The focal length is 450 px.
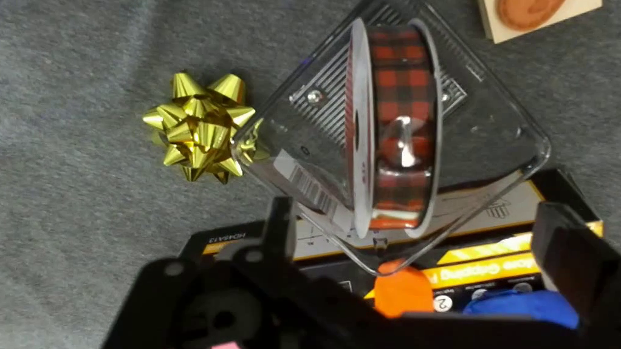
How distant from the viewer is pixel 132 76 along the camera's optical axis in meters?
0.262

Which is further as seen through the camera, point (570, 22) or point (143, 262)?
point (143, 262)

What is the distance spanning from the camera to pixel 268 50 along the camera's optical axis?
0.807 feet

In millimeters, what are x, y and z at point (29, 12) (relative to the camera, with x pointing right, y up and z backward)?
(-153, 89, -252)

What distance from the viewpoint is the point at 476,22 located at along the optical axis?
0.743 feet

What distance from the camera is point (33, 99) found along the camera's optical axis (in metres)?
0.276

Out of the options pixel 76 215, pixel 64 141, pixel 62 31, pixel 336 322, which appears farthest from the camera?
pixel 76 215

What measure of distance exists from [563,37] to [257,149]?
0.576ft

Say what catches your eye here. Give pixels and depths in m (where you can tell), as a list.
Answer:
- gold bow [199, 127]: 0.246 m
- clear square container [488, 130]
- plaid ribbon spool [404, 82]: 0.154 m

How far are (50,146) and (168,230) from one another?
89mm

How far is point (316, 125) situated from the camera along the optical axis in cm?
25.7

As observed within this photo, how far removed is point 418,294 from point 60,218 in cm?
24.4

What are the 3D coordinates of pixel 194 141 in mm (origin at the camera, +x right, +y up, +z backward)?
(-63, 18, -249)

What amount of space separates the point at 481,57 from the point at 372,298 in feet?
0.474

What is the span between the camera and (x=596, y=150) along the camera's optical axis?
0.258 m

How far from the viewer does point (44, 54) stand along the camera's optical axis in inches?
10.33

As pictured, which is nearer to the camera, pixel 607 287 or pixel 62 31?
pixel 607 287

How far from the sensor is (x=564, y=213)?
0.464 ft
